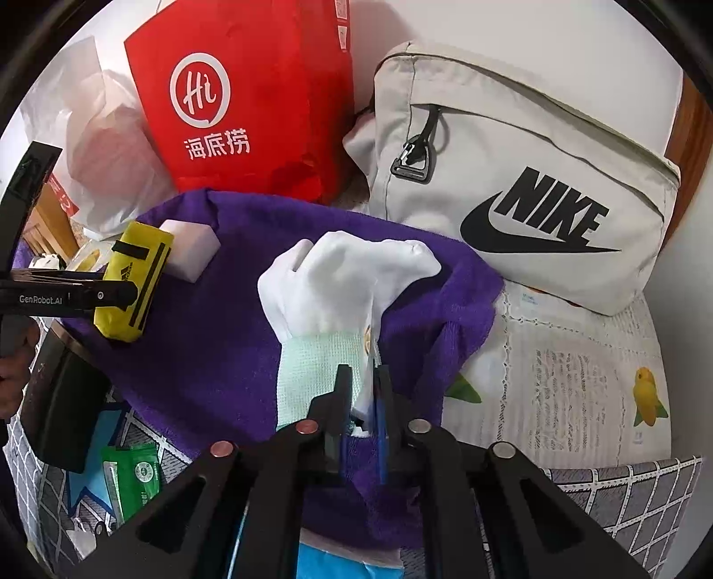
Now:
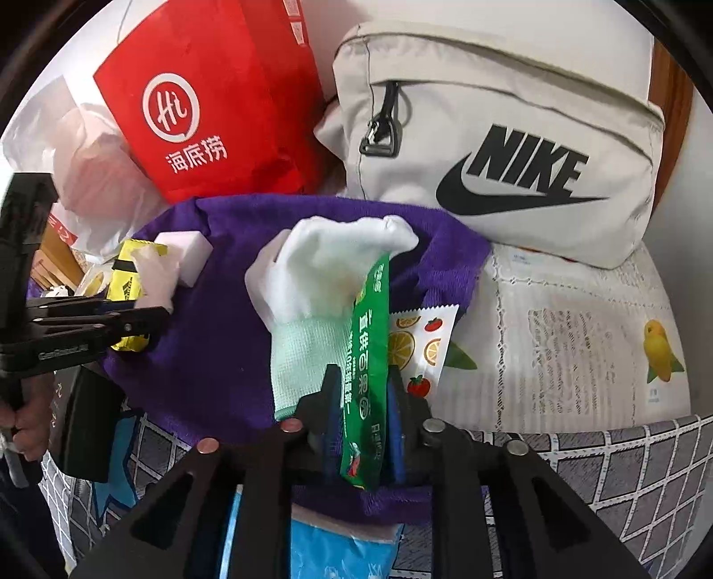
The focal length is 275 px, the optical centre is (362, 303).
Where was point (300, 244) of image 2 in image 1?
[325, 257]
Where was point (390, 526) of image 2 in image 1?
[395, 550]
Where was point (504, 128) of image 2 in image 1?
[536, 172]
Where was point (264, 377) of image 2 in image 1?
[267, 389]
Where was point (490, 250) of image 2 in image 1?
[502, 287]
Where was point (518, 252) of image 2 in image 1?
[527, 292]
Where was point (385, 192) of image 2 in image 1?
[409, 216]
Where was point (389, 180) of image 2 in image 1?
[415, 205]
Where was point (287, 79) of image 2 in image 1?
[325, 82]
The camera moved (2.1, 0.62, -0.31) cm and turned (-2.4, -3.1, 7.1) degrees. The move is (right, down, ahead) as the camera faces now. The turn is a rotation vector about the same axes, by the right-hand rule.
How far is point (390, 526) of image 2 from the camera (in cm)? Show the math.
Same point in image 1: (395, 550)
Lens distortion: too large to triangulate
Depth by eye: about 9.3 cm
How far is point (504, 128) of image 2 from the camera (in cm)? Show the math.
Same point in image 1: (536, 172)
Lens distortion: too large to triangulate
Depth by eye: about 14.1 cm
